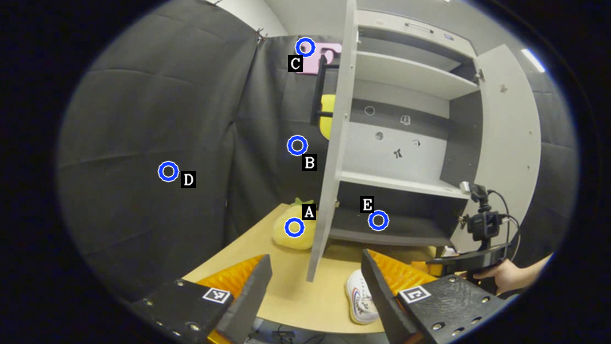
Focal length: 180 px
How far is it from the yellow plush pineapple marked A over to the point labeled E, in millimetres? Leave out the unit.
321
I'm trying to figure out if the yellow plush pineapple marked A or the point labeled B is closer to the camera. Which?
yellow plush pineapple marked A
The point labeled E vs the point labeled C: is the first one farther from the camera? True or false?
False.
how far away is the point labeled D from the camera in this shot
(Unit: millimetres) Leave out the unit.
609
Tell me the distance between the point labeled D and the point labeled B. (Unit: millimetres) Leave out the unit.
659
